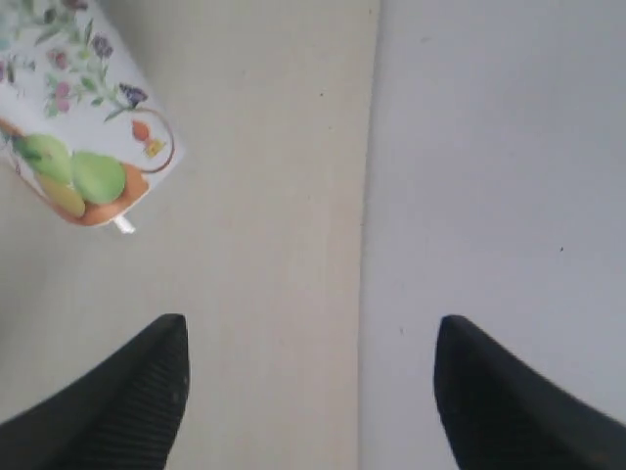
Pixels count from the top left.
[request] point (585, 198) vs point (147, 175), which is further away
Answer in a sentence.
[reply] Ranking point (585, 198) and point (147, 175) by depth, the farther comes out as point (585, 198).
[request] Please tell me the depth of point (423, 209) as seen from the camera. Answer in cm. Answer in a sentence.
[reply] The depth at point (423, 209) is 40.2cm.
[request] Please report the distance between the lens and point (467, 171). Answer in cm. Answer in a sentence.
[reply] Measured from the camera, point (467, 171) is 37.2cm away.
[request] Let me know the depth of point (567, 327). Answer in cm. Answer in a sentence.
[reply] The depth at point (567, 327) is 33.0cm.
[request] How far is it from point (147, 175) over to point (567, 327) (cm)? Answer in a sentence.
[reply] Point (147, 175) and point (567, 327) are 28.8cm apart.
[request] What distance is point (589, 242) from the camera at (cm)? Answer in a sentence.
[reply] Along the camera's viewing axis, point (589, 242) is 31.6cm out.
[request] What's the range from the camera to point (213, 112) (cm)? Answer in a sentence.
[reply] Relative to the camera, point (213, 112) sits at a depth of 30.4cm.
